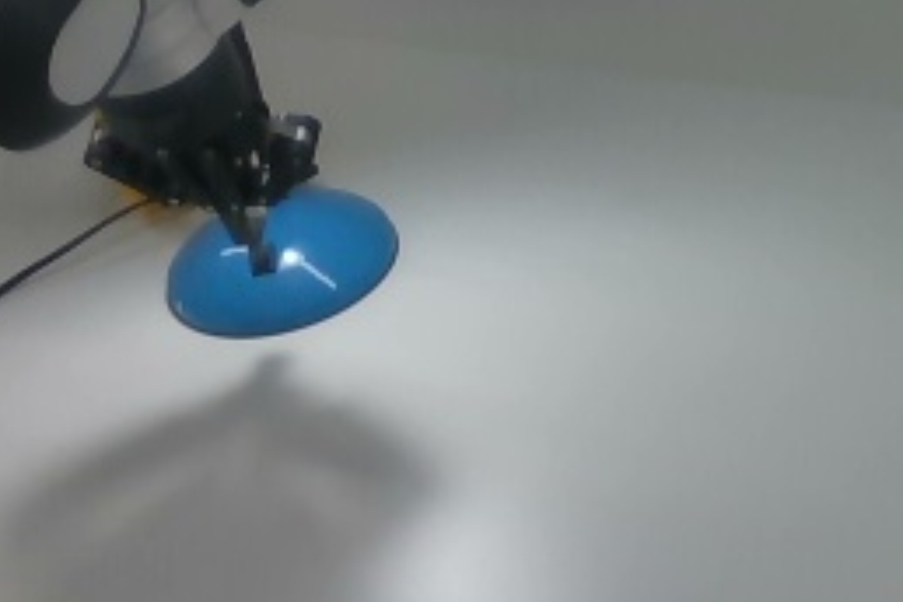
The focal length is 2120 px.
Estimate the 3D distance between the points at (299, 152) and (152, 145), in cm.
7.8
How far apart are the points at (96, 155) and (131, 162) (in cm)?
1.9
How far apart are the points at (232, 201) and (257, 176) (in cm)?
1.9
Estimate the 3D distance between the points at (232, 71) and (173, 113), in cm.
3.9
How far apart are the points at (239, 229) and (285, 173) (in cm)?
7.3
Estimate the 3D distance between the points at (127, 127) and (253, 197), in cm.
11.2
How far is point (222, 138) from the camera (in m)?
1.121
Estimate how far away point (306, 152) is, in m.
1.127
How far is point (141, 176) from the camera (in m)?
1.154
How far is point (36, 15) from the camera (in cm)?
89.7
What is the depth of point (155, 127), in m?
1.072
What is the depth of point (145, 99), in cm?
105.3
